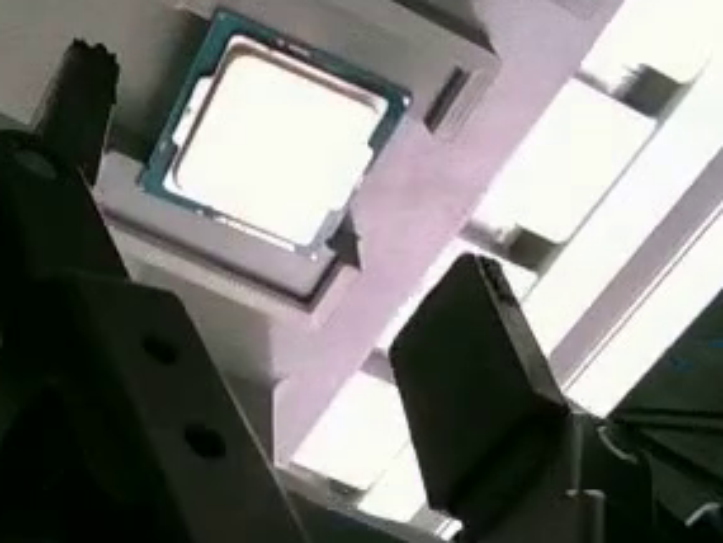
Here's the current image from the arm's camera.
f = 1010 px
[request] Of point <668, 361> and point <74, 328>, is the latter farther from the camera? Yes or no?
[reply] no
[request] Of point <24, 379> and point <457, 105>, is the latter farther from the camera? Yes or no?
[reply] yes
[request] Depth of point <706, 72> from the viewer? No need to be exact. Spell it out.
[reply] two hundred two millimetres
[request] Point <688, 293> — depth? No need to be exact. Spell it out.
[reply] two hundred twenty-nine millimetres
